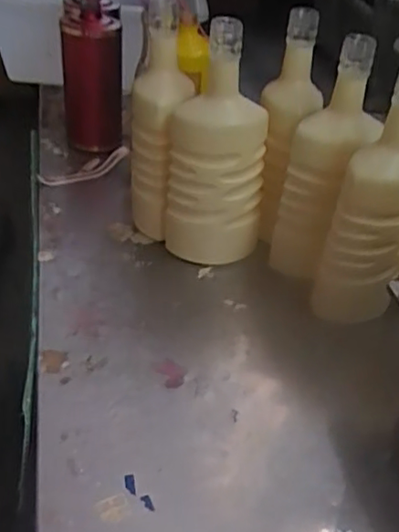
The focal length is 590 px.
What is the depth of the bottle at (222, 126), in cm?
65.3
